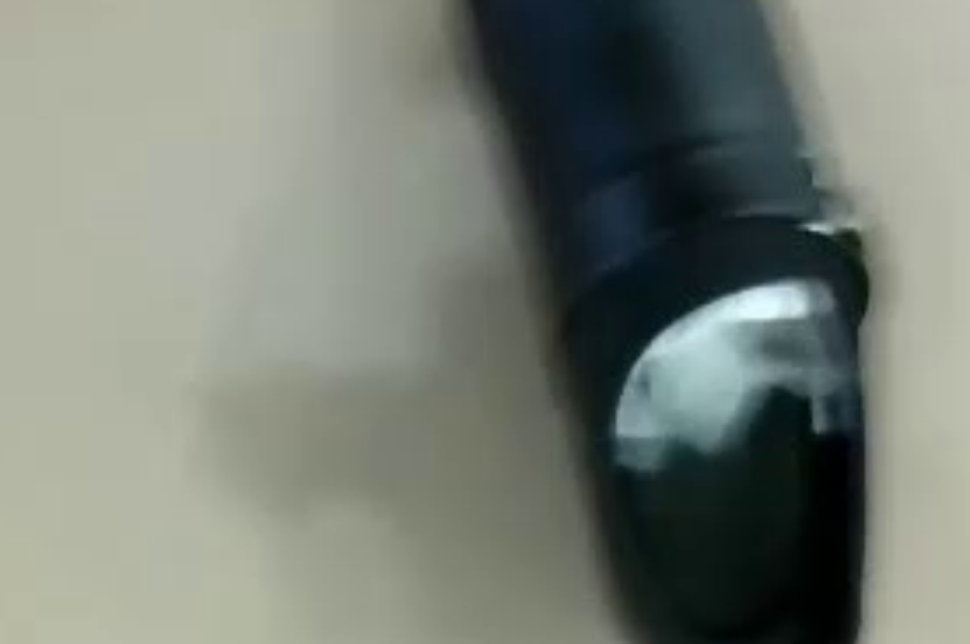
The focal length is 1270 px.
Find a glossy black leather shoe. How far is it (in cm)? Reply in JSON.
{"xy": [709, 281], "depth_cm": 26.9}
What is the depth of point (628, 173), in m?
0.287
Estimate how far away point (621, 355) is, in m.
0.278
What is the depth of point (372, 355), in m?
0.370
